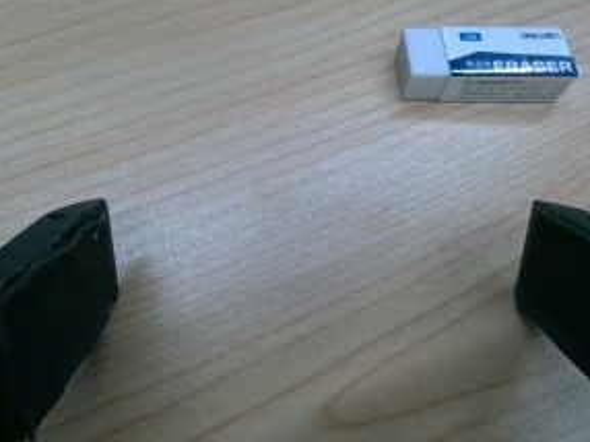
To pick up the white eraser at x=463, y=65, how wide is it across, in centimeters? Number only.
1.9
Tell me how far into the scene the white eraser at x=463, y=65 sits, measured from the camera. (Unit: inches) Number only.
4.5
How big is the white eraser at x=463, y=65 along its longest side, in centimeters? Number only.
4.5
